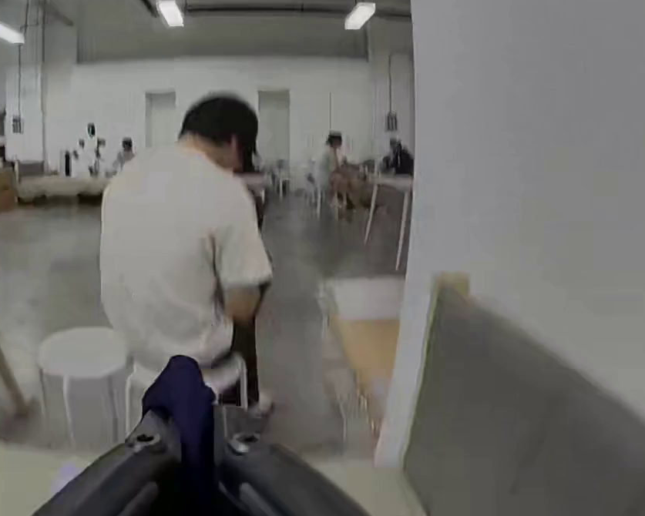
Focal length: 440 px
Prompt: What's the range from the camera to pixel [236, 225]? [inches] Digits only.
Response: 39.0

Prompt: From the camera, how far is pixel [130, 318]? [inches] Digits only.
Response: 40.0

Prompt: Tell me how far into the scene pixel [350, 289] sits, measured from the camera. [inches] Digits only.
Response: 129.9

